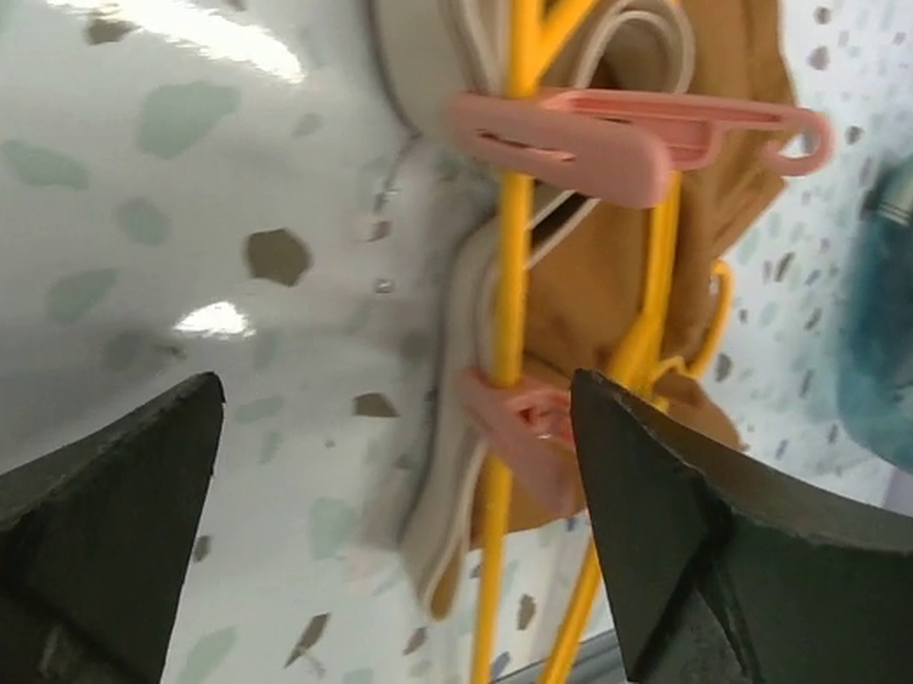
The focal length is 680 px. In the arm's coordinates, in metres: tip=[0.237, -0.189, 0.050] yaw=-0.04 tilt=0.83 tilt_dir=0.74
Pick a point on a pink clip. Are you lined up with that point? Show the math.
Pink clip: pixel (690, 124)
Going straight down, the gripper lands at: (302, 325)
Offset right in the picture ≈ 0.051 m
Offset up in the picture ≈ 0.055 m
Picture right, in the arm's axes = (cos(yaw), sin(yaw)) = (cos(-0.04), sin(-0.04)) = (0.999, -0.040)
Picture up, in the arm's axes = (-sin(yaw), cos(yaw)) = (0.040, 0.999)
Move = offset right × picture right + offset up × picture up = 0.051 × (0.999, -0.040) + 0.055 × (0.040, 0.999) = (0.053, 0.053) m
New position = tip + move = (0.237, -0.189) + (0.053, 0.053) = (0.290, -0.136) m
Distance to move = √(0.053² + 0.053²) = 0.075 m
Lined up (within 0.02 m)? 0.075 ≥ 0.02, so no
